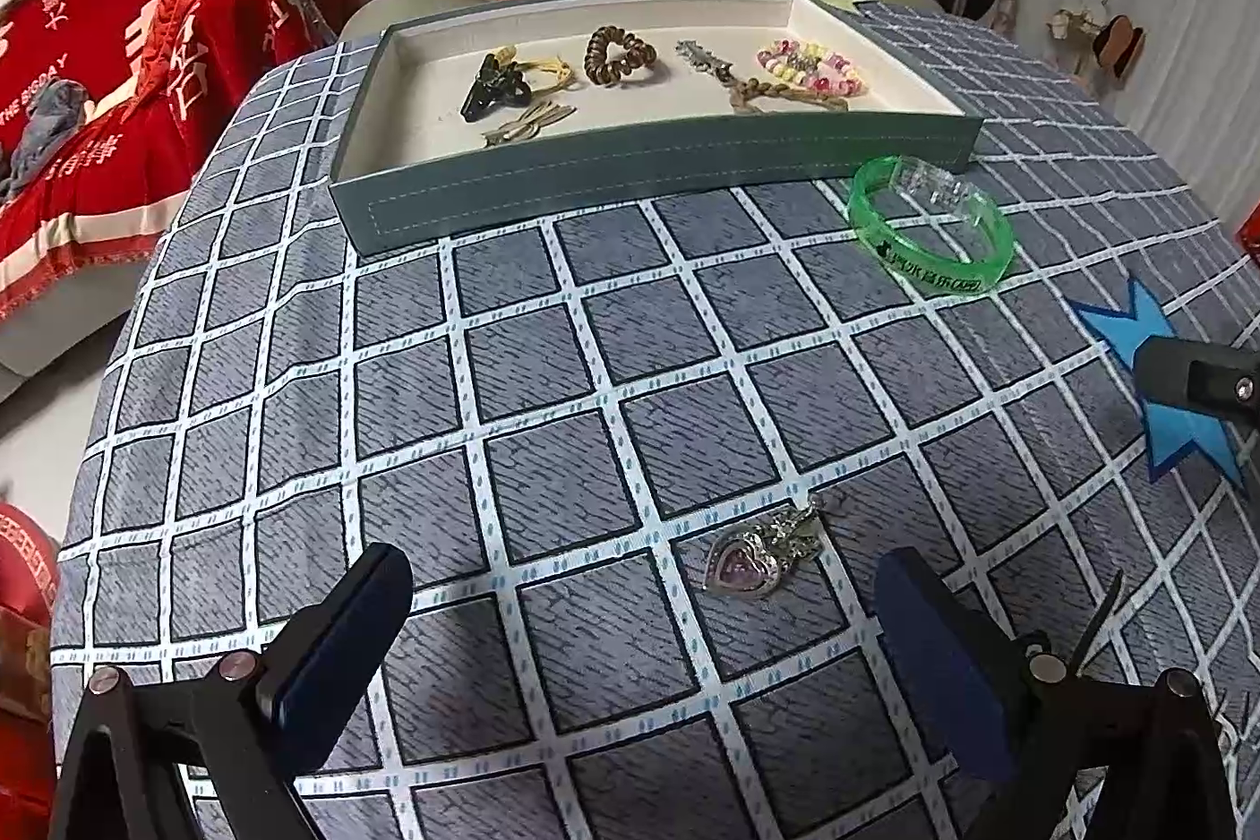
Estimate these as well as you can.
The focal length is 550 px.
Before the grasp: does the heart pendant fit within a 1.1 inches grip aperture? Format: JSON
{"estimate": true}
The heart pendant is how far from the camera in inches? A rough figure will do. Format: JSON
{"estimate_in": 5}
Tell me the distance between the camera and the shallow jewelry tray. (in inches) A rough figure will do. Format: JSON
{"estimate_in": 7}
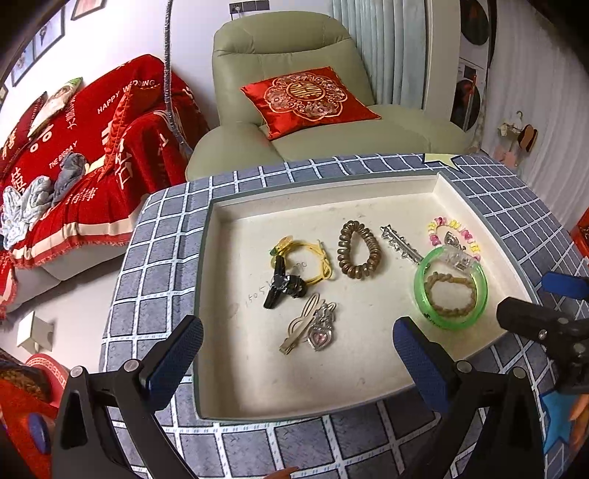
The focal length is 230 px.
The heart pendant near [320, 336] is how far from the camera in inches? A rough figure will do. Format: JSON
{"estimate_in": 6}
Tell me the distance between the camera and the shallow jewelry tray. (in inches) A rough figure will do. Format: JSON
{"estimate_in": 6}
